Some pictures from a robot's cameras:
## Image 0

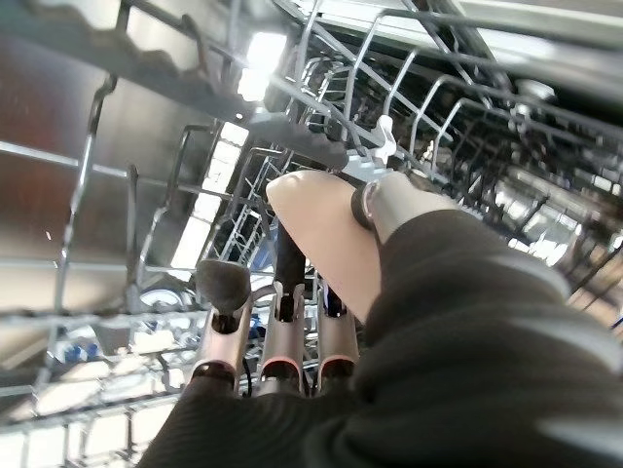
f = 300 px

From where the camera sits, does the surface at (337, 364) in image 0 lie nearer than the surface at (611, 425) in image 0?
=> no
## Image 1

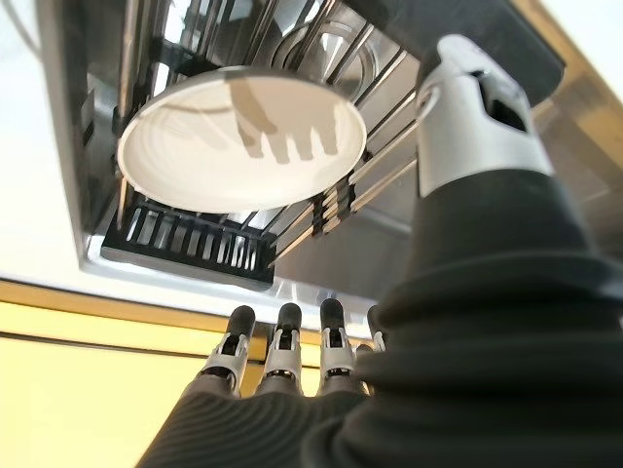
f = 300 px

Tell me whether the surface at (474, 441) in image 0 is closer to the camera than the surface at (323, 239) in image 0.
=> yes
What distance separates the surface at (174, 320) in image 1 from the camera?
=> ~0.477 metres
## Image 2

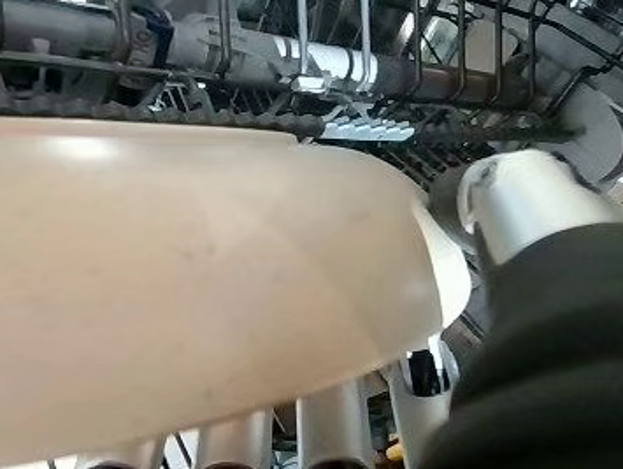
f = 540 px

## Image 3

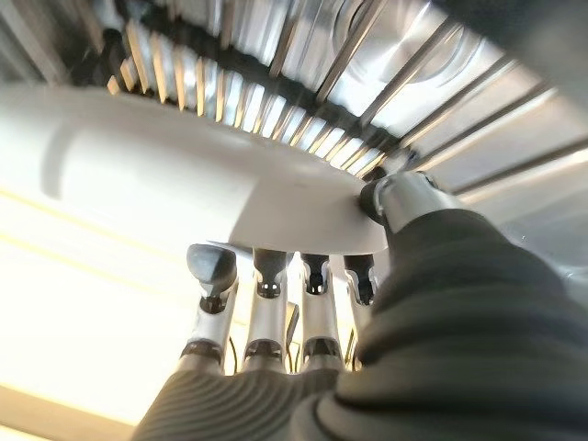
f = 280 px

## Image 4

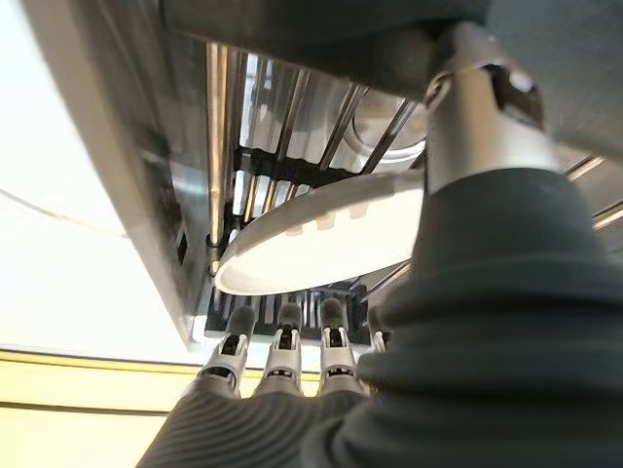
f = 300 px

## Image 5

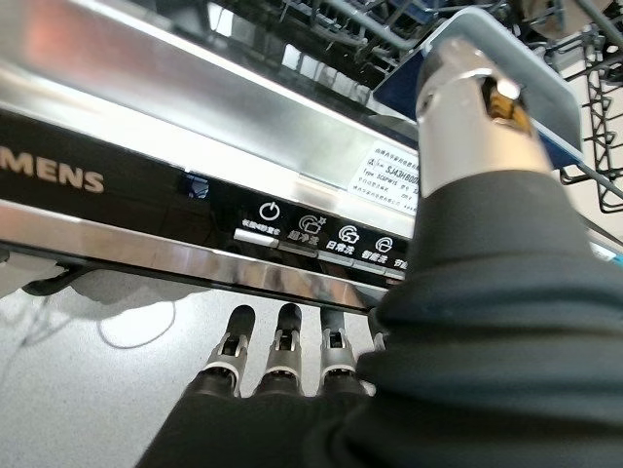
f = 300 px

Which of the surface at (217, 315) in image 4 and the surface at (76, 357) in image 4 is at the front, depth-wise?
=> the surface at (217, 315) in image 4
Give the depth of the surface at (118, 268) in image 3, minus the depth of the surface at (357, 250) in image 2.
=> 0.347 metres
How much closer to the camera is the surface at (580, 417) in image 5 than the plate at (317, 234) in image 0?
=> 0.068 metres
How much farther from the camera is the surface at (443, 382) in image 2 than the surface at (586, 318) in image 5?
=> 0.065 metres
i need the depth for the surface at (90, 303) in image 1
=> ~0.427 metres
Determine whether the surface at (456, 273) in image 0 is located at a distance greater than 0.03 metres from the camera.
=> yes
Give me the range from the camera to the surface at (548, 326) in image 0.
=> ~0.042 metres
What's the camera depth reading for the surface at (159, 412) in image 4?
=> ~0.418 metres
